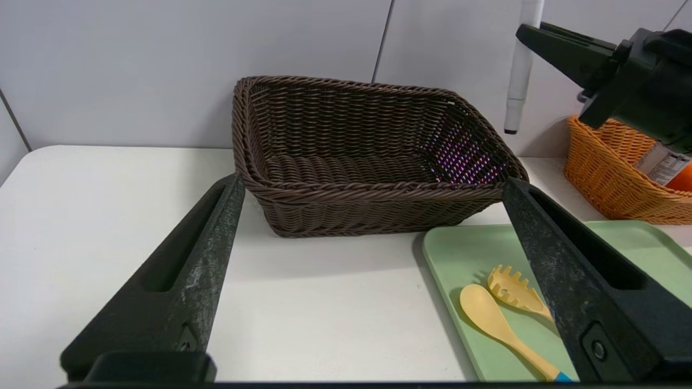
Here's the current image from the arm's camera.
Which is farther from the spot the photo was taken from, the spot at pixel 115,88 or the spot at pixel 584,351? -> The spot at pixel 115,88
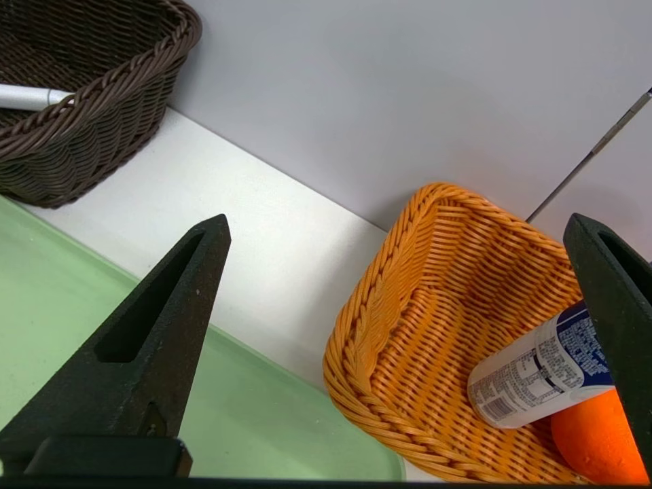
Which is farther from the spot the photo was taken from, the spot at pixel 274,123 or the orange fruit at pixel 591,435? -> The spot at pixel 274,123
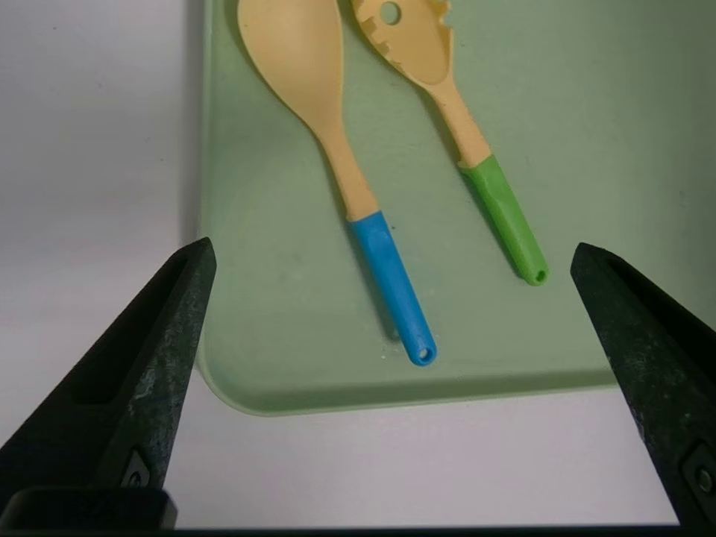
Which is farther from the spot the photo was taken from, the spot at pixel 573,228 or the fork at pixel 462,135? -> The spot at pixel 573,228
